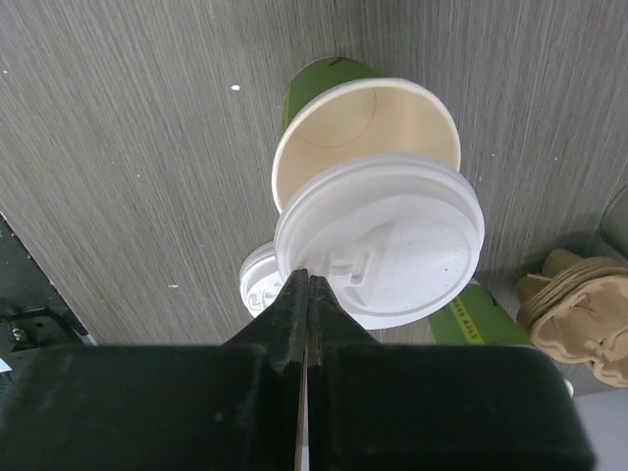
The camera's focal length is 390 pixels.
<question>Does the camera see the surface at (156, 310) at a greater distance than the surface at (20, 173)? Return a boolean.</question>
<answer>True</answer>
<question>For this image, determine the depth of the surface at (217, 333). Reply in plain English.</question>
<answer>The estimated depth of the surface at (217, 333) from the camera is 39.0 cm.</answer>
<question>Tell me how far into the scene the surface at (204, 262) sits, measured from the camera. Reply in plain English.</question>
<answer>From the lens, the surface at (204, 262) is about 33.3 cm away.</answer>
